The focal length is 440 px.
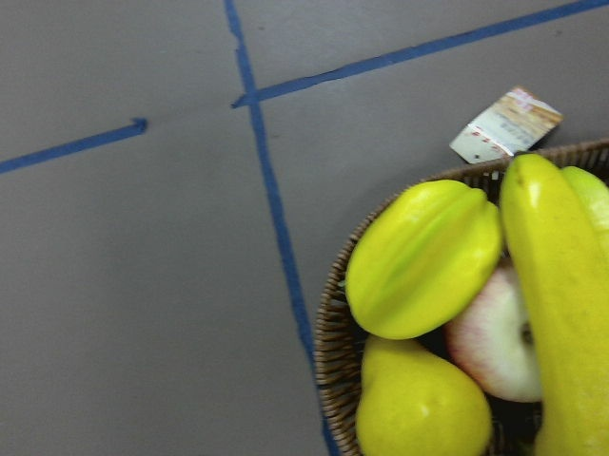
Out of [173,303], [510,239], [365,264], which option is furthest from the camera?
[173,303]

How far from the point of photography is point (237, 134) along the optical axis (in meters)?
0.35

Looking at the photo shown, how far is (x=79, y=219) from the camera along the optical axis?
347 millimetres

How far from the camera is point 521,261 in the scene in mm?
221

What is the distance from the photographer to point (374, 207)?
12.91 inches

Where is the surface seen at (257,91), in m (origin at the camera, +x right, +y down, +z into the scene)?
(-0.039, -0.108, 0.353)

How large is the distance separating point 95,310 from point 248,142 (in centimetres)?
17.4

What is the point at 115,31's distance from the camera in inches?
14.72

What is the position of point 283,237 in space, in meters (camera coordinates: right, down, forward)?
(-0.017, 0.009, 0.330)

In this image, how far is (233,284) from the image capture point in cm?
32.8

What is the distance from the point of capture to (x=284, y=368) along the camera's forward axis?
314 mm

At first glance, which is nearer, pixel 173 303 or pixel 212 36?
pixel 173 303

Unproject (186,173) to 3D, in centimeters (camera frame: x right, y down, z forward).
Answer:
(-9.4, -4.2, 34.6)

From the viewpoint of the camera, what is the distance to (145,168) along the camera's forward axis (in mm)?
350

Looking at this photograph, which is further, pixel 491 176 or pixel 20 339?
pixel 20 339

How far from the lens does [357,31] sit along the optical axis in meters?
0.35

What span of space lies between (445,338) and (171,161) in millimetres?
239

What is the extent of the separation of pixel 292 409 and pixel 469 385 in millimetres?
128

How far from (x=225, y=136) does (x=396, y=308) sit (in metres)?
0.19

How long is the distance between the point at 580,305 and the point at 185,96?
1.010 ft

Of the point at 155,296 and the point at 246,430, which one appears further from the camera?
the point at 155,296

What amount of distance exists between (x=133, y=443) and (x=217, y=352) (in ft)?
0.28

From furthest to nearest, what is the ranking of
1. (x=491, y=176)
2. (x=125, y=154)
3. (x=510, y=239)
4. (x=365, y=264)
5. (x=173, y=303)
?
(x=125, y=154) → (x=173, y=303) → (x=491, y=176) → (x=365, y=264) → (x=510, y=239)
